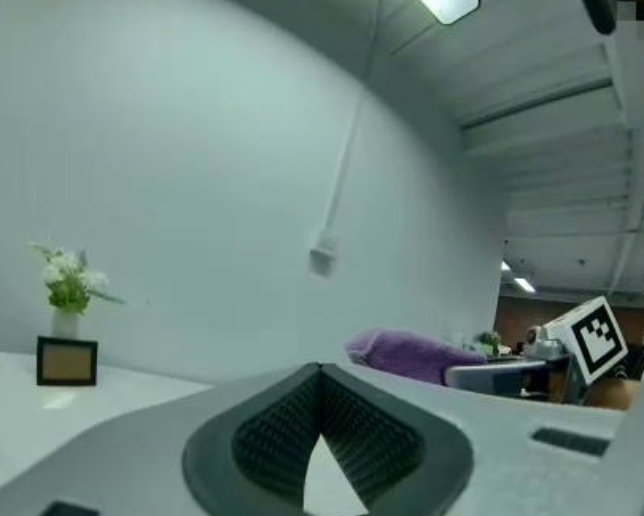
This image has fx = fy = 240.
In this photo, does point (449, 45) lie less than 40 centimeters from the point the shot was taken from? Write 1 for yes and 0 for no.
0
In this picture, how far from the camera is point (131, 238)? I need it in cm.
58.0
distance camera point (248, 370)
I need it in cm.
77.9
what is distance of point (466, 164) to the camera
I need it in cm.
154.7
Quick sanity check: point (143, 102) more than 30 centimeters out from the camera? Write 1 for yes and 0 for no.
1
